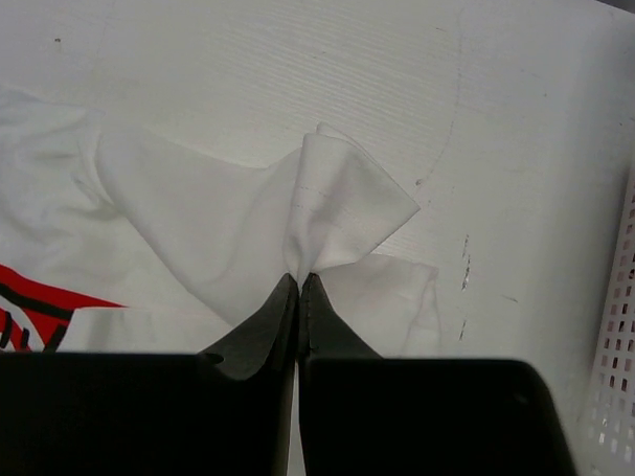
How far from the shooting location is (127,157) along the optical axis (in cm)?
26.6

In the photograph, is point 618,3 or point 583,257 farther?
point 618,3

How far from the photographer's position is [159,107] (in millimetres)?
275

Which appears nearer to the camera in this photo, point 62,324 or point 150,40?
point 62,324

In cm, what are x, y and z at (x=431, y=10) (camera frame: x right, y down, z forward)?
(8.2, -16.3, 29.2)

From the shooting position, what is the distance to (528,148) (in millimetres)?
279

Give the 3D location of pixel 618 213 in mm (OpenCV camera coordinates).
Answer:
(205, -16, 274)

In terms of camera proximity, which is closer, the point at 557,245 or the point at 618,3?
the point at 557,245

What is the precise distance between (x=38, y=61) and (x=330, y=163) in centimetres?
24.8

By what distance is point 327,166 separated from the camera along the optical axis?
15.2 centimetres

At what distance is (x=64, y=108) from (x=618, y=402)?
0.38 meters

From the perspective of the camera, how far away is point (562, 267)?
10.55 inches

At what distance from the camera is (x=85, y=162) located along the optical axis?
26.2 centimetres

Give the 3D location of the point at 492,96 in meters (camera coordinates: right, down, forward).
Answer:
(0.122, -0.099, 0.284)

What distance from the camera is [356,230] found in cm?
15.6

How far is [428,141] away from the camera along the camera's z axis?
0.911ft

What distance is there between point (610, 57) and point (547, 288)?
0.18 meters

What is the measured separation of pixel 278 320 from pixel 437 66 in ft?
0.83

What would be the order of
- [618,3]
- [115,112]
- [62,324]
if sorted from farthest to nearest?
[618,3]
[115,112]
[62,324]

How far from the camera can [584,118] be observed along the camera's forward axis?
0.28 m

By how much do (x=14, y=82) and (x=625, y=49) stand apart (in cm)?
42.7

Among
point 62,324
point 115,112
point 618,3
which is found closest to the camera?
point 62,324

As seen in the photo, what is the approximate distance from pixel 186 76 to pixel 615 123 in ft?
0.98
